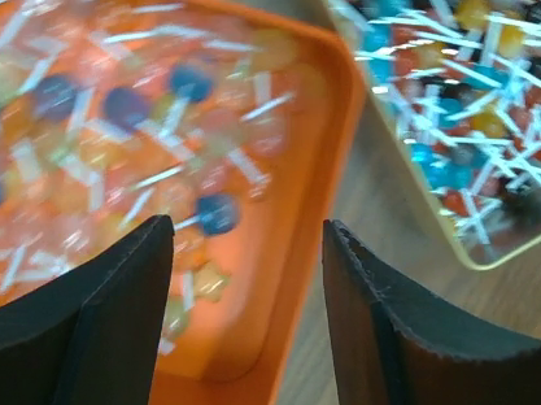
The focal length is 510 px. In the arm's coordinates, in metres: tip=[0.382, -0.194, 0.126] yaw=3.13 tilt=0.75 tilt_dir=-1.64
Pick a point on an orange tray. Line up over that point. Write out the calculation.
Orange tray: at (216, 386)
Where the gripper would land: (243, 173)
Offset right in the image ~ -0.015 m
Offset up in the image ~ -0.113 m
Image right, in the arm's axes = (cos(yaw), sin(yaw)) = (cos(3.13), sin(3.13)) = (-1.000, 0.012)
Image up, in the arm's axes = (-sin(yaw), cos(yaw)) = (-0.012, -1.000)
Move = offset right * image right + offset up * image up = -0.015 * (-1.000, 0.012) + (-0.113) * (-0.012, -1.000) = (0.016, 0.113) m
Goal = tip + move = (0.382, -0.194) + (0.016, 0.113) = (0.398, -0.081) m
Length of the move = sqrt(0.016**2 + 0.113**2) = 0.114 m
Already lined up (within 0.02 m)? 0.114 >= 0.02, so no
